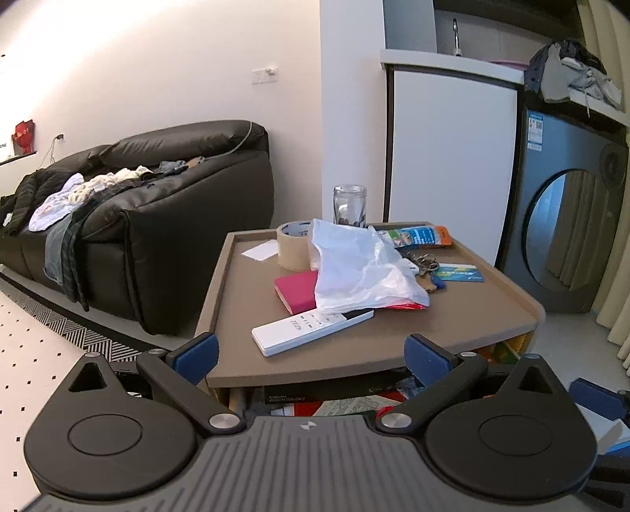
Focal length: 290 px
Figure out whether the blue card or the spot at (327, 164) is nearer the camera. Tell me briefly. Closer: the blue card
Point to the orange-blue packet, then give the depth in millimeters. (421, 236), 515 mm
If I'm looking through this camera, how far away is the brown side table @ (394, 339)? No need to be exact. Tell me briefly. 304 mm.
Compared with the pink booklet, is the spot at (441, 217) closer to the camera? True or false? False.
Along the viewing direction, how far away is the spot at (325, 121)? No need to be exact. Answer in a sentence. That's 1062 mm.
